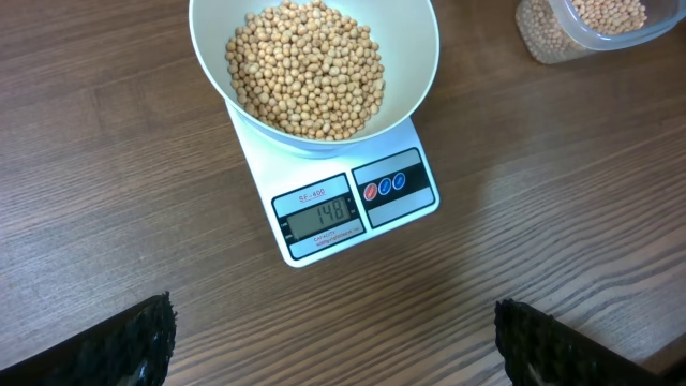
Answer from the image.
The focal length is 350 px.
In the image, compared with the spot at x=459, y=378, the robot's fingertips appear higher.
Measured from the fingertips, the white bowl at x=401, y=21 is 25.1 cm away.
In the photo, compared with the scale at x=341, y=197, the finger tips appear lower.
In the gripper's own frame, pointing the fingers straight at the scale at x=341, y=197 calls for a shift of 0.2 cm to the left and 6.3 cm down.
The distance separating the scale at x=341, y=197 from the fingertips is 20.6 cm.
